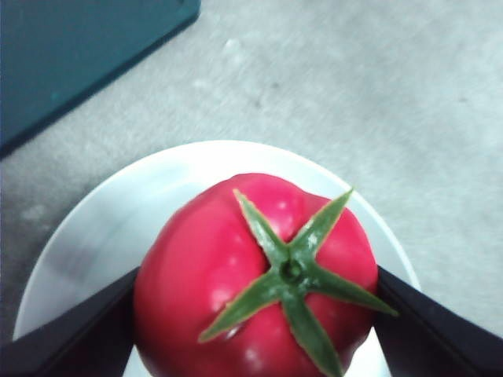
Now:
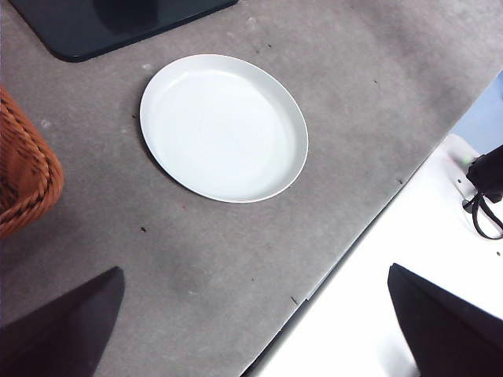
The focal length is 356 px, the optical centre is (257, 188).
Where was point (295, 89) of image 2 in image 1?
[344, 159]
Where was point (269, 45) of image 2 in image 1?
[275, 85]
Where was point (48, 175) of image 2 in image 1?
out of view
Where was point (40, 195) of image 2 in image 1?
out of view
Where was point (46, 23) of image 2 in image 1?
out of view
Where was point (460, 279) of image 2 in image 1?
out of view
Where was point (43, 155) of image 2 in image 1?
out of view
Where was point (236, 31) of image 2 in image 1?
[208, 73]
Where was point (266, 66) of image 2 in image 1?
[279, 129]
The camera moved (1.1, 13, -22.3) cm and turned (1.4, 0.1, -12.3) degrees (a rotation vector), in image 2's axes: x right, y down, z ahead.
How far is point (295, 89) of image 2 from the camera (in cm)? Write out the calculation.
In image 1: (344, 159)
Lens distortion: small
With the camera's turn undone = (344, 159) rotated by (-1.4, -0.1, 12.3) degrees = (347, 187)
Shift in y = 187 − 89 = 98 px
Pixels from centre = 187 − 188 = -1 px
Depth = (focal length × move down − pixels from centre × move ahead) ÷ shift = (356 × 13 − (-1) × (-22.3)) ÷ 98 = (4628 − 22.3) ÷ 98 = 4605.7 ÷ 98 = 47.0 cm
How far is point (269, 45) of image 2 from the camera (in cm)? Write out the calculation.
In image 1: (275, 85)
Lens distortion: small
With the camera's turn undone = (275, 85) rotated by (-1.4, -0.1, 12.3) degrees = (295, 100)
Shift in y = 100 − 45 = 55 px
Pixels from centre = 100 − 188 = -88 px
Depth = (focal length × move down − pixels from centre × move ahead) ÷ shift = (356 × 13 − (-88) × (-22.3)) ÷ 55 = (4628 − 1962.4) ÷ 55 = 2665.6 ÷ 55 = 48.5 cm
